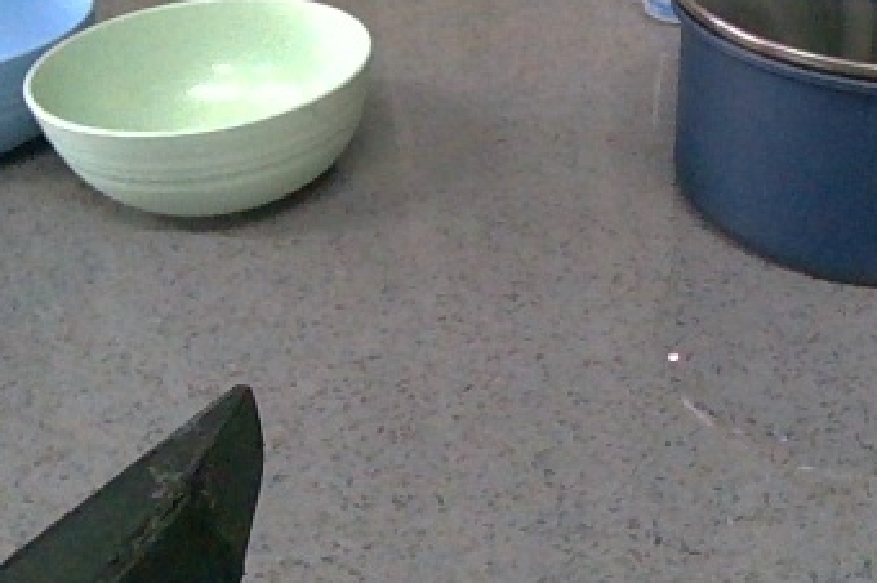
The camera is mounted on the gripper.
By how much, and which way, is the green bowl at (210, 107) off to the side of the gripper? Answer: 181 mm to the left
How far must you still advance to be level with the green bowl? Answer: 352 mm
